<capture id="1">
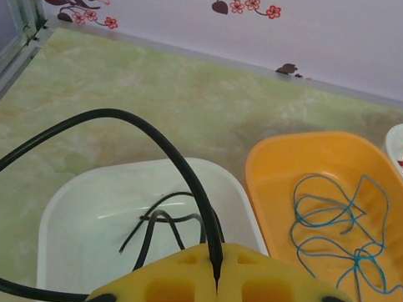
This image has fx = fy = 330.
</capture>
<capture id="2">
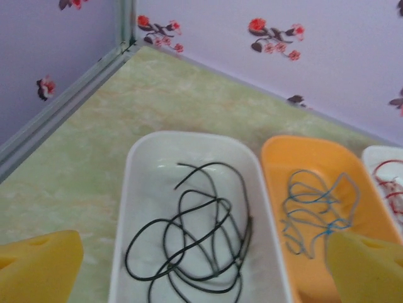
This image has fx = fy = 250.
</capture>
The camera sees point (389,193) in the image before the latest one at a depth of 33 cm.
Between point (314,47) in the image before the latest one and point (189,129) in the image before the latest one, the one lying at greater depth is point (314,47) in the image before the latest one.
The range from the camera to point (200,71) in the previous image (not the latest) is 46 cm.
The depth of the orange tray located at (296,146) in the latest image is 37 cm.
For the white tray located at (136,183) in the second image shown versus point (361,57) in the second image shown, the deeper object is point (361,57) in the second image shown.
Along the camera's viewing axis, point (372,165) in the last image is 42 cm out.
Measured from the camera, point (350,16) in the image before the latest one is 43 cm away.
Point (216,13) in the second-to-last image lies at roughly 46 cm from the camera.
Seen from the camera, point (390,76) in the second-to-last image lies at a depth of 49 cm.
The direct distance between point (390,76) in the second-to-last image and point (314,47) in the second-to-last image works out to 13 cm.
